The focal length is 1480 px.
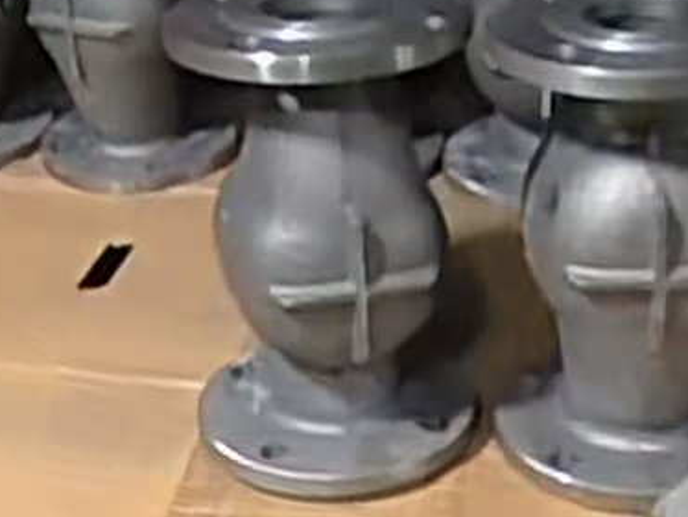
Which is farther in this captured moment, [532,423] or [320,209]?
[532,423]

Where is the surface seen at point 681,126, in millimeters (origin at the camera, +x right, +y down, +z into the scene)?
(186, -73, 810)

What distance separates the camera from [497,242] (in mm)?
1186

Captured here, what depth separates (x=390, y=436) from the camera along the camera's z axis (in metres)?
0.91

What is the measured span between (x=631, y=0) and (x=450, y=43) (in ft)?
0.42

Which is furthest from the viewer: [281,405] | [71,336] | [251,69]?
[71,336]

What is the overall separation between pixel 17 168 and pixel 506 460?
59.8 centimetres

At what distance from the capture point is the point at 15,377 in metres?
1.02

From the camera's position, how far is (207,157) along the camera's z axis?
134.1cm

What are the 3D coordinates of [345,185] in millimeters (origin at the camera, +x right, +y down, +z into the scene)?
(1, -40, 816)

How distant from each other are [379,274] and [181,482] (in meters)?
0.19

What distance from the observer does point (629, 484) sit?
88.8 cm

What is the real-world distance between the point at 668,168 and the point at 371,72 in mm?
169

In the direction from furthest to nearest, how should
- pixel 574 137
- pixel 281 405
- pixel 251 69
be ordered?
pixel 281 405 → pixel 574 137 → pixel 251 69

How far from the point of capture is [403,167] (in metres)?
0.86

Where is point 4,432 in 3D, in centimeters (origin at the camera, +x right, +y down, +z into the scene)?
(-21.9, 11.2, 96.0)

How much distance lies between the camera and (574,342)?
863mm

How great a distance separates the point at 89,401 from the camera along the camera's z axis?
3.199ft

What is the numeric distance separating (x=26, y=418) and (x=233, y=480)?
152mm

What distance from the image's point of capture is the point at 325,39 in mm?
789

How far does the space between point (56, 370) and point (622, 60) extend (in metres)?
0.46

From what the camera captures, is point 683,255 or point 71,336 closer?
point 683,255
